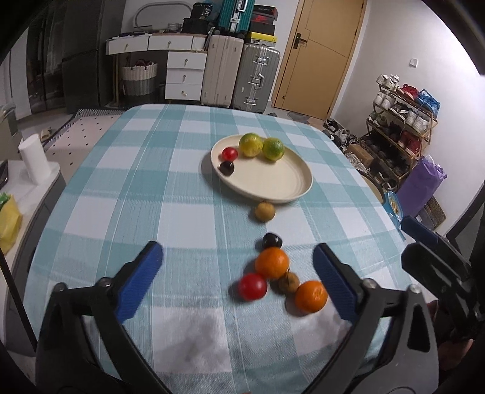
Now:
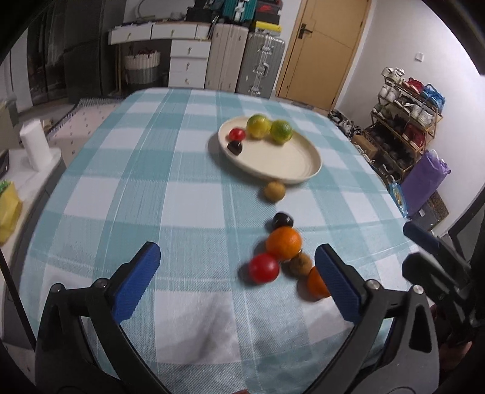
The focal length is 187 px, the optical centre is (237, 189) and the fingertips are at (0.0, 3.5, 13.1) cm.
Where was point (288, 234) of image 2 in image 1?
[276, 255]
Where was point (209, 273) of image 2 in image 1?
[201, 291]
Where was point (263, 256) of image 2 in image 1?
[252, 275]
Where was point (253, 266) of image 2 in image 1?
[243, 285]
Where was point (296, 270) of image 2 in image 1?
[284, 288]
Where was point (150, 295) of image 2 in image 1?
[148, 311]
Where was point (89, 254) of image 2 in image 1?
[90, 272]
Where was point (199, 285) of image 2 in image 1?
[193, 301]
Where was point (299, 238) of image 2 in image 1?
[286, 259]
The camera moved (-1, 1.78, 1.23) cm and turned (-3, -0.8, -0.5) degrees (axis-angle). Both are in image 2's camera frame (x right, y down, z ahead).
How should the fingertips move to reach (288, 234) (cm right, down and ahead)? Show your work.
Match in image 1: (276, 255)
Lens distortion: too large to triangulate
Depth ≈ 21.0 cm
Right of the camera ≈ 6.0 cm
Down from the camera ≈ 5.3 cm
Offset = (right, down, depth) − fingertips = (6.0, 5.3, 21.0) − (0.0, 3.5, 13.1) = (6.0, 1.8, 7.9) cm
Is that point where the fingertips would close? no
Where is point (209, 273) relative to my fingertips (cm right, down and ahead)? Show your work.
Match in image 1: (201, 291)
Lens distortion: too large to triangulate
Depth ≈ 19.8 cm
Right of the camera ≈ -3.3 cm
Down from the camera ≈ 9.6 cm
Offset = (right, down, depth) − fingertips = (-3.3, 9.6, 19.8) − (0.0, 3.5, 13.1) = (-3.3, 6.1, 6.7) cm
Is that point where the fingertips would close? no
